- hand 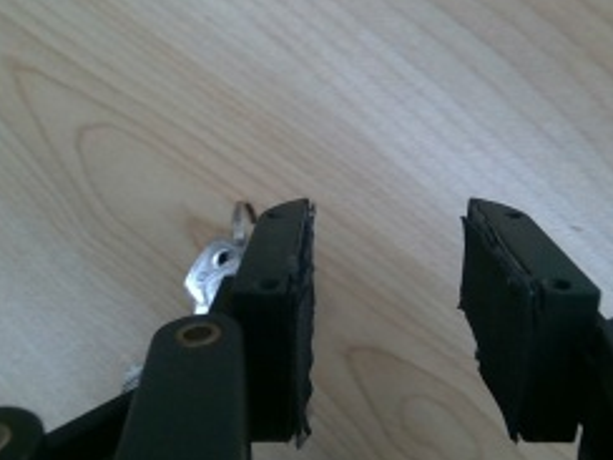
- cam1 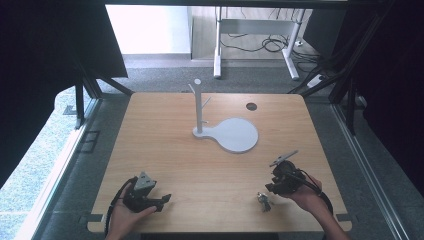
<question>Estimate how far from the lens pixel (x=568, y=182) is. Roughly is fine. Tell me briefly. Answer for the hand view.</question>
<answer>Approximately 15 centimetres.</answer>
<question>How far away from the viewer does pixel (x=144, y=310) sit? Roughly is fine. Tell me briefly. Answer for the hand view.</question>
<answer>16 centimetres or so.</answer>
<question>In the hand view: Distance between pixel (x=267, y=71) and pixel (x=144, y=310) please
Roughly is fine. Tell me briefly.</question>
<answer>About 8 centimetres apart.</answer>
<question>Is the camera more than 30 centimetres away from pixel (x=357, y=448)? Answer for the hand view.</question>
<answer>No</answer>
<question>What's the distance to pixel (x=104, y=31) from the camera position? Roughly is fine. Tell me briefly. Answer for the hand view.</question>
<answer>16 centimetres from the camera.</answer>
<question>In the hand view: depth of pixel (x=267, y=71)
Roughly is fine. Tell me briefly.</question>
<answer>Estimated at 16 centimetres.</answer>
